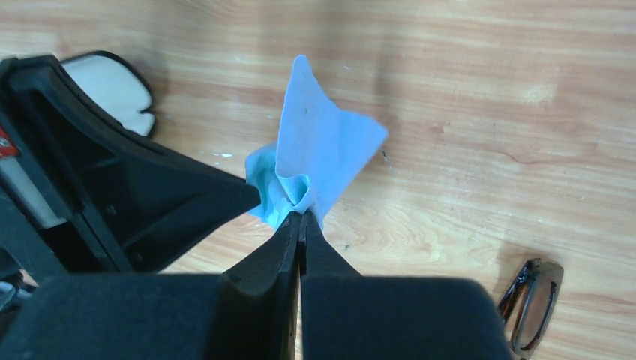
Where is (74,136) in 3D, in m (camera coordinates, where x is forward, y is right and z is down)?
(0.122, -0.092, -0.016)

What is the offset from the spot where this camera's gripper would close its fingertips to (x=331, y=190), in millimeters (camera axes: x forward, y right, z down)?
(32, 15, -13)

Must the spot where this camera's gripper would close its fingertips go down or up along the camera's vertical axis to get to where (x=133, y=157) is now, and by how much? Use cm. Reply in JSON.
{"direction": "up", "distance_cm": 2.8}

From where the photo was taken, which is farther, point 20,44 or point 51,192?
point 20,44

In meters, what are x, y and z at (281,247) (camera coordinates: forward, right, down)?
(0.099, -0.010, 0.021)

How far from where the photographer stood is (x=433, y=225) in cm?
24.5

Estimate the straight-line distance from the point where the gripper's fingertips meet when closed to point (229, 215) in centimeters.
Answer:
5.8

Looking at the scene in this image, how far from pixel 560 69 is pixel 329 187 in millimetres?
171

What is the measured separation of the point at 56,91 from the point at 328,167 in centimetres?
12.4

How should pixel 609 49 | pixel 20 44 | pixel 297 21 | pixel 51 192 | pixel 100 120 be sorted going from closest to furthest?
pixel 51 192
pixel 100 120
pixel 609 49
pixel 297 21
pixel 20 44

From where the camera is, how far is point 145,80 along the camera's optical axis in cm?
28.9

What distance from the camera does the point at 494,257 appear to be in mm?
236

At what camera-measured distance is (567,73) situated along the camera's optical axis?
20.6 centimetres

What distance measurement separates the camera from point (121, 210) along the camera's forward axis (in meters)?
0.147

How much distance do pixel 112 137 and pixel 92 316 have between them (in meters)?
0.123

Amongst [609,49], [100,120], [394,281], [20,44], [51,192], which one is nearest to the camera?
[394,281]

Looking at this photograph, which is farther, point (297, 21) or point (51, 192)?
point (297, 21)

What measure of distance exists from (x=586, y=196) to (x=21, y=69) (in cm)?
30.6

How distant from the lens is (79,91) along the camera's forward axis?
0.139 metres

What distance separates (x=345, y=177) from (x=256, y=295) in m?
0.156

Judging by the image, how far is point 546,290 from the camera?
219 millimetres

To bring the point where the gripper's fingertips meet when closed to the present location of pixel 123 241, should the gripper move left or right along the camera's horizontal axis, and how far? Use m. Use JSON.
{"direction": "left", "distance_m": 0.082}

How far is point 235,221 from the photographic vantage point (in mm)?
297

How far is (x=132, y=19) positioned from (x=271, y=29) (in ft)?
0.464

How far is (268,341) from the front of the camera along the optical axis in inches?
2.26

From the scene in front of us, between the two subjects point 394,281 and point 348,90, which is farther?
point 348,90

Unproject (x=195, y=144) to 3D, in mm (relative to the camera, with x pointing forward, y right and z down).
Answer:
(296, -110, -31)
